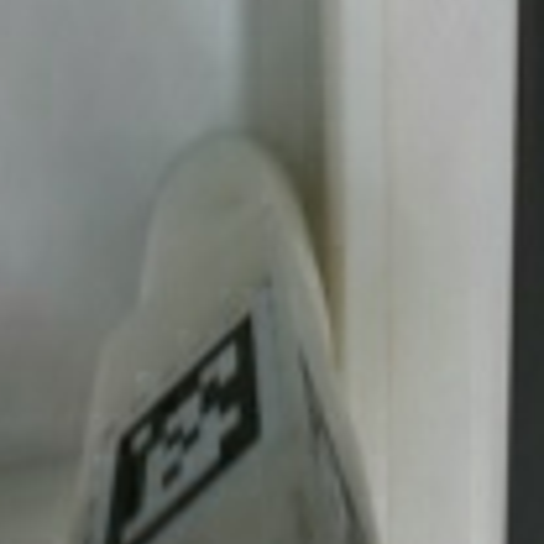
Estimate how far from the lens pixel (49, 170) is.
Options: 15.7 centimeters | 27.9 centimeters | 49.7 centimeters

15.7 centimeters

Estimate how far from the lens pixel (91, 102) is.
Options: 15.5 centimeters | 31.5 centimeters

15.5 centimeters

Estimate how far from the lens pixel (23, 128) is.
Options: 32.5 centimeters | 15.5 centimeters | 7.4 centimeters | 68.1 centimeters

15.5 centimeters

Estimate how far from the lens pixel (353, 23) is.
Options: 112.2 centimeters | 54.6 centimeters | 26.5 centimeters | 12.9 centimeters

12.9 centimeters

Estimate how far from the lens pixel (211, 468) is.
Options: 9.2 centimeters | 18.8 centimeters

9.2 centimeters

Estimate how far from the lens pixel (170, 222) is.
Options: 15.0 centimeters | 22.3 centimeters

15.0 centimeters

